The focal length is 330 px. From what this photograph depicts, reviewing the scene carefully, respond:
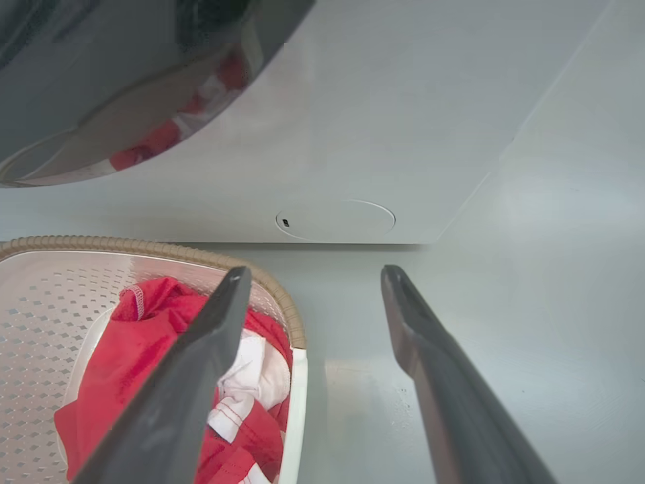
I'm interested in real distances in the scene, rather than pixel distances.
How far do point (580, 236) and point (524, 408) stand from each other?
191 millimetres

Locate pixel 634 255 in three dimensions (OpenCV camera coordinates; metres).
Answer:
(0.325, 0.014, 0.335)

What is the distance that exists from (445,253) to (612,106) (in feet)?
0.93

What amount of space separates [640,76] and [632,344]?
34.4 centimetres

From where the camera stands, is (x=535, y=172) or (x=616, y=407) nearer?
(x=616, y=407)

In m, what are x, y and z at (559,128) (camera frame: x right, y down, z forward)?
(0.286, -0.137, 0.405)

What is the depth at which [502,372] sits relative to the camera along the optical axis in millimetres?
314

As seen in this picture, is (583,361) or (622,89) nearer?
(583,361)

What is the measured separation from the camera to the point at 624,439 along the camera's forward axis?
0.900 ft

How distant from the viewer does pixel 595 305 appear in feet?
1.06

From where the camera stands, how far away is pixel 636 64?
1.390 ft

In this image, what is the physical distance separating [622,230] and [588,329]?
0.12 metres

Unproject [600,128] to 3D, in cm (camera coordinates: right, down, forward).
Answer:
(33.2, -13.5, 39.6)

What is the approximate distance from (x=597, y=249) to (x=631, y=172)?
4.24 inches

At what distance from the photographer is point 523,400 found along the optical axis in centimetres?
30.1

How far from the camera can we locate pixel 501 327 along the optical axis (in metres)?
0.33

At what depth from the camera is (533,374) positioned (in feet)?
1.01

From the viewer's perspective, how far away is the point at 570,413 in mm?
290

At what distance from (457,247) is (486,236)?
34mm

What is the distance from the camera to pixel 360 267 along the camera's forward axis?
1.249 feet
